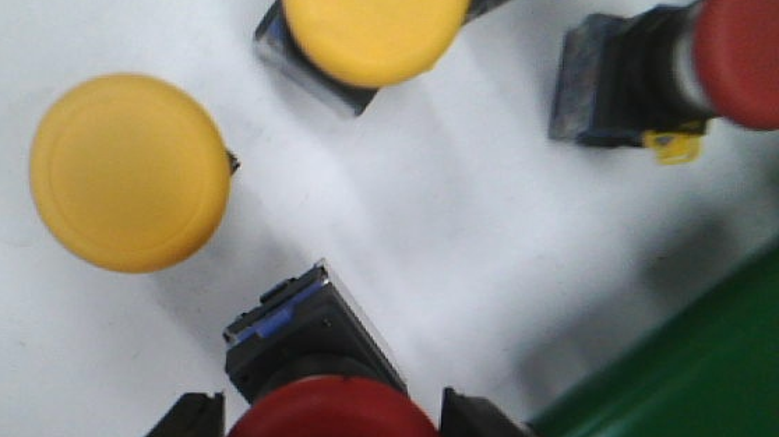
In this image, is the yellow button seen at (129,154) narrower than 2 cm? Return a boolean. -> false
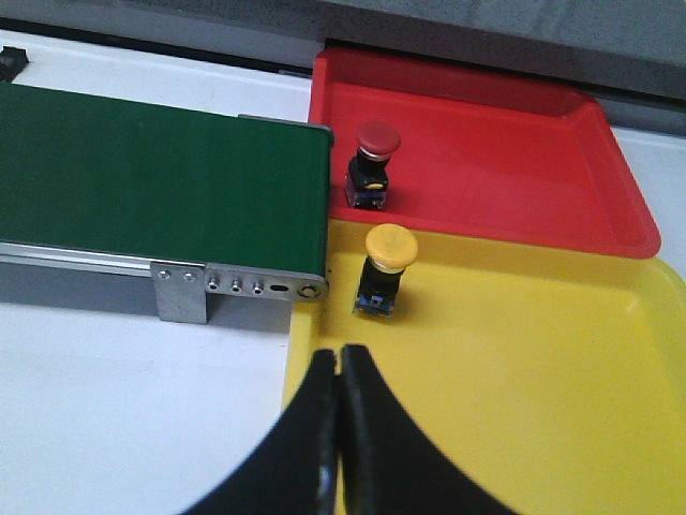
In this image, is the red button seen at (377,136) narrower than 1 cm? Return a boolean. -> false
